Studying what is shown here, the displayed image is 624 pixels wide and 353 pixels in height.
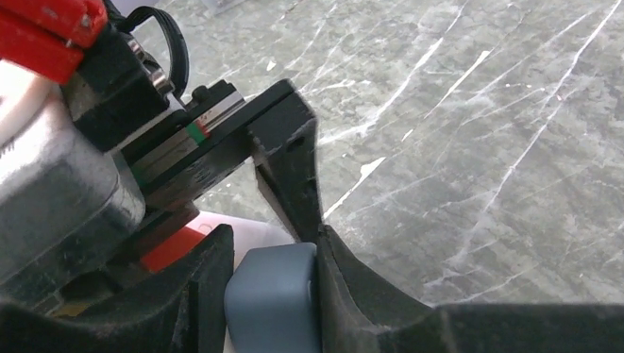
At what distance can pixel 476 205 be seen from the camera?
0.266 m

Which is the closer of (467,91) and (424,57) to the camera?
(467,91)

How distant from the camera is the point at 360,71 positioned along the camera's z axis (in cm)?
36.4

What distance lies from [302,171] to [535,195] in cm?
16.9

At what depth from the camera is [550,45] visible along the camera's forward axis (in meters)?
0.291

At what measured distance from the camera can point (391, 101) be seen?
0.333 meters

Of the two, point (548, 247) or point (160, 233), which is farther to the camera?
point (548, 247)

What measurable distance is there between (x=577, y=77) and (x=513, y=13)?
0.252ft

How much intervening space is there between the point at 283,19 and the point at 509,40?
239mm

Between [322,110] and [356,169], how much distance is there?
73 millimetres

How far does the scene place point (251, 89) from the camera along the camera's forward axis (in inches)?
16.73

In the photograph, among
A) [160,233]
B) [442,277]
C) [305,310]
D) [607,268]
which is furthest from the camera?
[442,277]

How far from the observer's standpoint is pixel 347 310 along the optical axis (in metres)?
0.073

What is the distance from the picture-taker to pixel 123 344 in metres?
0.050

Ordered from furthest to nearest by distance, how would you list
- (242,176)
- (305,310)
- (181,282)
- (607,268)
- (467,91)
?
(242,176), (467,91), (607,268), (305,310), (181,282)

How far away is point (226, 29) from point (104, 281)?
1.362 feet

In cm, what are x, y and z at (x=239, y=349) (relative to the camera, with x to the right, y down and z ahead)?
(-2.3, 5.4, 12.7)

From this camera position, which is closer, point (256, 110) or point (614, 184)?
point (256, 110)

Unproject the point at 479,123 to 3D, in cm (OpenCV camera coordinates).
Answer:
(11.5, -3.7, 29.0)

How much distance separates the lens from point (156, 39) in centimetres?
57.5

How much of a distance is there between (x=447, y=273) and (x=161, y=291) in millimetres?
210

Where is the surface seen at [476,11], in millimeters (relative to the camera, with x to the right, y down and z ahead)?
(130, -131, 333)

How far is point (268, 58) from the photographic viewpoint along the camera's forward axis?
432 mm
